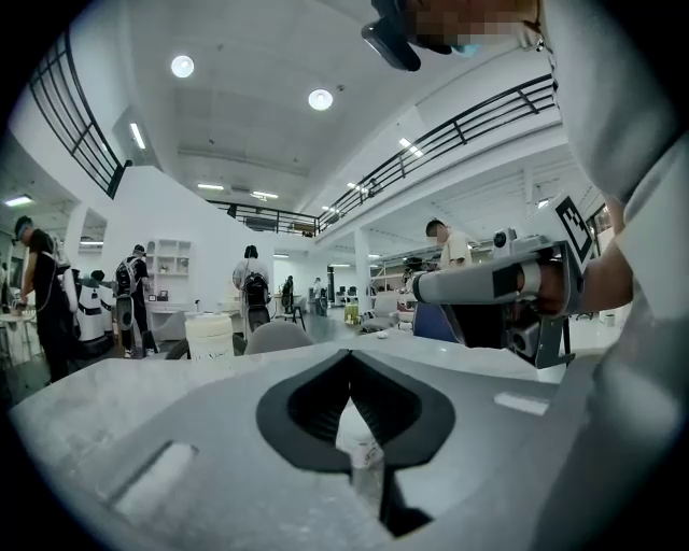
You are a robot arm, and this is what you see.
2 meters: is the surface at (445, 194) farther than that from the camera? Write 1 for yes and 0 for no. 1
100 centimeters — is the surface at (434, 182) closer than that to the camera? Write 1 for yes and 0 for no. 0
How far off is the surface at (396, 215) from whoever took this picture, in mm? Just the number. 3421
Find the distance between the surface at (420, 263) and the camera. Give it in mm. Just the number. 2697
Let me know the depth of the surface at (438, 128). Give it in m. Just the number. 2.173
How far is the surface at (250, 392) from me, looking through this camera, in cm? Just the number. 28.5
